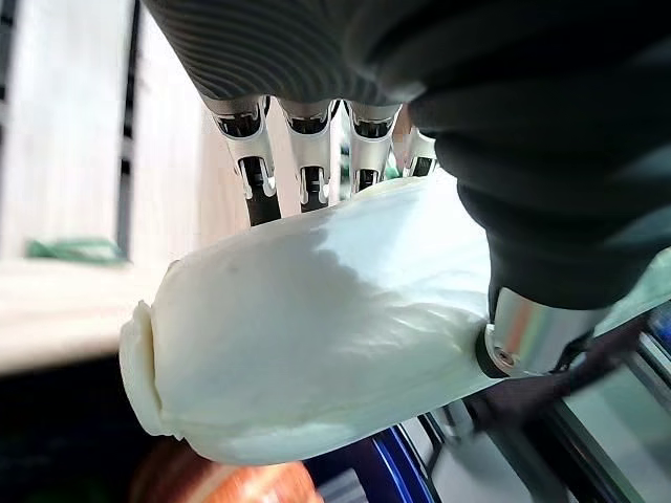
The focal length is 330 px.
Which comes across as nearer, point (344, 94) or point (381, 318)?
point (344, 94)

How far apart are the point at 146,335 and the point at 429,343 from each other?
9.6 centimetres

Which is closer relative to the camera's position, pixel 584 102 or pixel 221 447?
pixel 584 102

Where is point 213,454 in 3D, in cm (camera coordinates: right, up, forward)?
(-4.1, -5.9, 10.6)

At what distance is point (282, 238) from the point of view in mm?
121

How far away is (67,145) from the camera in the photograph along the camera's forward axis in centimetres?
21.2

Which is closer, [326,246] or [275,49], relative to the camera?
[275,49]

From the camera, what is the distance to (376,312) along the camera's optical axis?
0.369ft

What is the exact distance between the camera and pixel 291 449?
108mm

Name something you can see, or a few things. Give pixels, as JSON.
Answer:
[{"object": "pale napa cabbage", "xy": [316, 334]}]

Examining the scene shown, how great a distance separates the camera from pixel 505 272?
77mm

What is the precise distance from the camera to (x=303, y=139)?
129 millimetres

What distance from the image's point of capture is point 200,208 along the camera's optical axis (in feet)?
0.950

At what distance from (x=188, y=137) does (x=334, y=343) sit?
25.3 centimetres

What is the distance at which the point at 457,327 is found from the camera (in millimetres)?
115

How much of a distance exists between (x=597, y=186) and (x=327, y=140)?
107 millimetres

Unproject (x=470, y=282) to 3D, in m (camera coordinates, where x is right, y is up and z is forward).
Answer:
(0.047, -0.004, 0.120)

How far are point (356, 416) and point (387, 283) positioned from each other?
46mm
